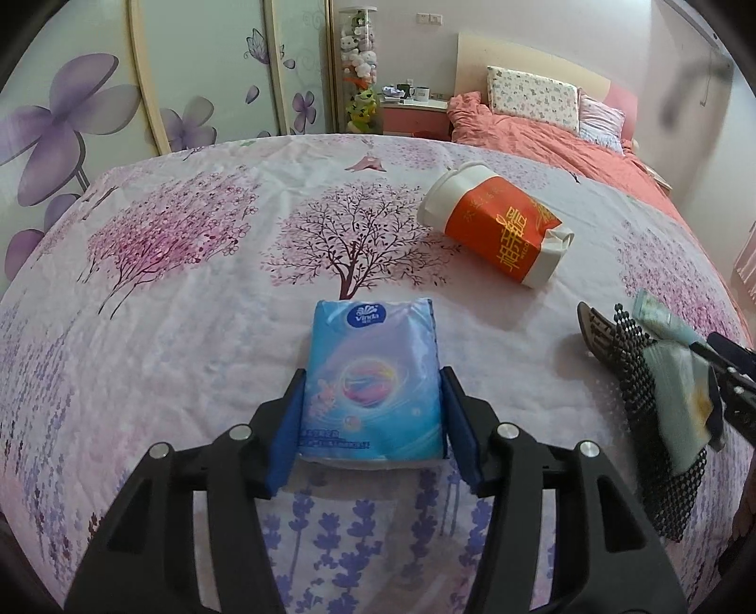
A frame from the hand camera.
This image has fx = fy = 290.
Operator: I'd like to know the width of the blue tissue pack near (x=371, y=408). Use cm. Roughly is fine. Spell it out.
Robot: five centimetres
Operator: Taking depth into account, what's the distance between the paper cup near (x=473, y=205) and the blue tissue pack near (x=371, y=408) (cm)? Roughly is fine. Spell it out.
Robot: twelve centimetres
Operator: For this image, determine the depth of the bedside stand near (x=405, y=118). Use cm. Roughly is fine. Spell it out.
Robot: one hundred fifty-five centimetres
